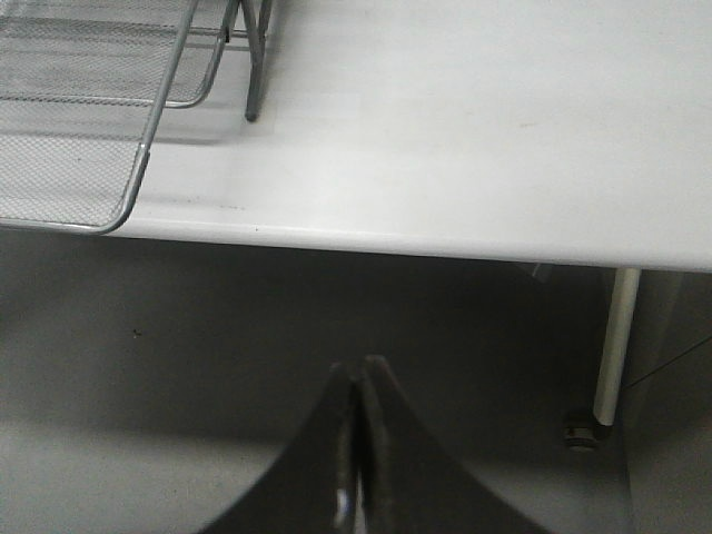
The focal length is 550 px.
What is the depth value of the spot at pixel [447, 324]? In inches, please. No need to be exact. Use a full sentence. In this image, the depth of the spot at pixel [447, 324] is roughly 47 inches.
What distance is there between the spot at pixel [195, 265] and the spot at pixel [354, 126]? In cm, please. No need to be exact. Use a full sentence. The distance separating the spot at pixel [195, 265] and the spot at pixel [354, 126] is roughly 88 centimetres.
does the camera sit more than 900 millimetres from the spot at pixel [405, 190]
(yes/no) No
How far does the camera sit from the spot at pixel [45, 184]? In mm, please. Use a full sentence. The spot at pixel [45, 184] appears at a camera distance of 472 millimetres.
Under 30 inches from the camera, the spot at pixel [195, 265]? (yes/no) No
